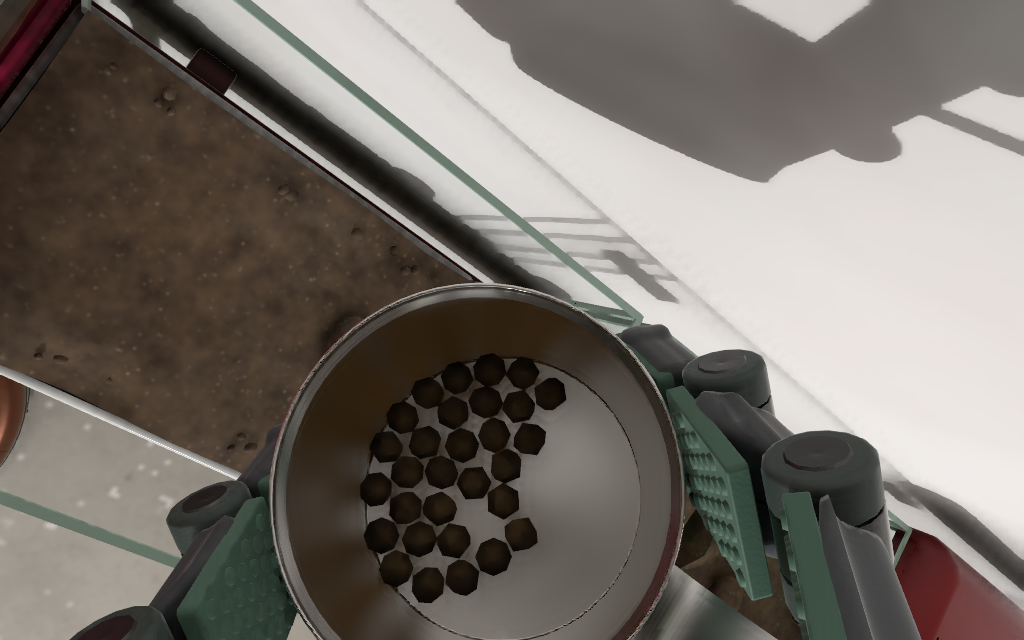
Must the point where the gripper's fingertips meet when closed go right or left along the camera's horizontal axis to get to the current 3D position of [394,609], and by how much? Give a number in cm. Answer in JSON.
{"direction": "left", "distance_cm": 2.0}

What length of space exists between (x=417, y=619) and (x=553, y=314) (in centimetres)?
8.3

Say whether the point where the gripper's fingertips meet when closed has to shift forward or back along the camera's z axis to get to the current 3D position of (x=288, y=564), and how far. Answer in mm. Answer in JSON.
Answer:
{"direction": "back", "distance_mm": 24}

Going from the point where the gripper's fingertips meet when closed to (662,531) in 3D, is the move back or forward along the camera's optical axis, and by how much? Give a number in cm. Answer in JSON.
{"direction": "back", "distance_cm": 2.2}

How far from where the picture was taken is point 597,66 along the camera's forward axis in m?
0.18

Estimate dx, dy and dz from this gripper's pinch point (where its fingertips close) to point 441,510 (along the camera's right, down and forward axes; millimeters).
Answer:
(-10, 18, 15)

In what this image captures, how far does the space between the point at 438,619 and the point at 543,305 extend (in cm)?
8.6

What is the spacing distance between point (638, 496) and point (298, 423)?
8.6 cm

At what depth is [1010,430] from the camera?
25.4 centimetres

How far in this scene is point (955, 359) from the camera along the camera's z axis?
226mm

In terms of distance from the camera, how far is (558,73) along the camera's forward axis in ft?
0.64

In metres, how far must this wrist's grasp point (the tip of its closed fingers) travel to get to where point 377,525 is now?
0.04

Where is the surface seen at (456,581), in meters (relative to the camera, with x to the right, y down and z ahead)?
(-0.013, 0.062, 0.178)

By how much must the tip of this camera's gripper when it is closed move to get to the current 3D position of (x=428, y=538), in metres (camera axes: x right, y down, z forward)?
(-0.013, 0.024, 0.015)

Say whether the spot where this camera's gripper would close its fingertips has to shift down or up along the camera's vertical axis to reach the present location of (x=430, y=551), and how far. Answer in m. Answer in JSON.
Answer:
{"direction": "down", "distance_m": 0.028}

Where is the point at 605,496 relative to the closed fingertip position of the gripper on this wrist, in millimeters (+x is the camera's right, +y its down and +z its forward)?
(31, 15, 20)

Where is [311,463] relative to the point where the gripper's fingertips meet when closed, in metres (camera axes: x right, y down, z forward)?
(-0.035, 0.002, -0.008)

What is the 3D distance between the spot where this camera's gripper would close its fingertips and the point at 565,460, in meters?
0.03

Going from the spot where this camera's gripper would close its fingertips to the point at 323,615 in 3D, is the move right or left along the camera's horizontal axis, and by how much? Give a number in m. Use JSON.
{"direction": "left", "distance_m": 0.028}

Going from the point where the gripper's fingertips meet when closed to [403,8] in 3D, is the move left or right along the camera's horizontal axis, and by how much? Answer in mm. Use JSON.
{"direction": "left", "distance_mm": 23}
